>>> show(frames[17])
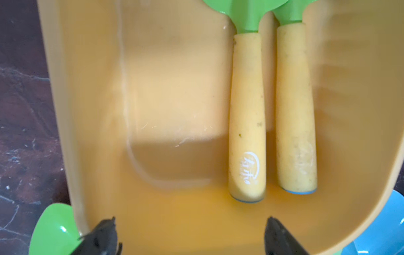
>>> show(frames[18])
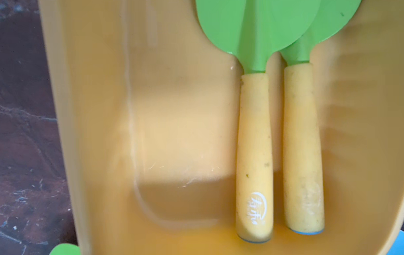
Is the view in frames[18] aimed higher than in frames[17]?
yes

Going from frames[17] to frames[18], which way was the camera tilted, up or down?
up

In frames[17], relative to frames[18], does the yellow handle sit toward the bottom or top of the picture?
top

